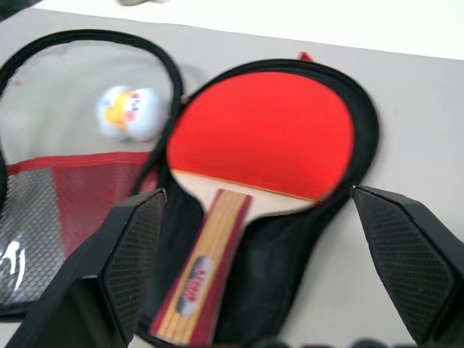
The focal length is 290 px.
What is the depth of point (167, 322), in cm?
16.8
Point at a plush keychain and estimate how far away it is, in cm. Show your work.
Pixel: (129, 114)
Edge pixels: (96, 112), (164, 114)
Size in pixels = sqrt((164 - 96)^2 + (114 - 112)^2) = 68 px
Actual size ≈ 6.2 cm
Depth = focal length * actual size / size in pixels = 290 * 6.2 / 68 = 26.4 cm
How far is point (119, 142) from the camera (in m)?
0.283
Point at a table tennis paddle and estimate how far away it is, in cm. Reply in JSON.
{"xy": [259, 159], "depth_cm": 23.4}
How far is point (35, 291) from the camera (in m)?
0.206
